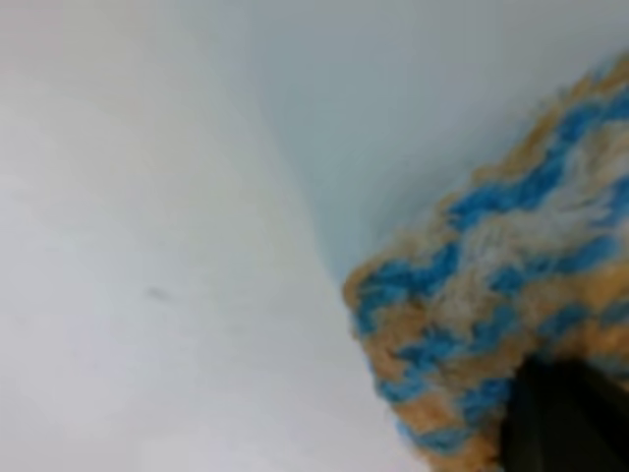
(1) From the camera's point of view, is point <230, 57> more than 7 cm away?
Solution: Yes.
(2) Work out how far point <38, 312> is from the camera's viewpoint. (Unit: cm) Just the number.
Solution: 12.9
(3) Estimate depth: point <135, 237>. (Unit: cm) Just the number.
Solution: 11.9
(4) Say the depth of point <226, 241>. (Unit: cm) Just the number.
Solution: 11.6
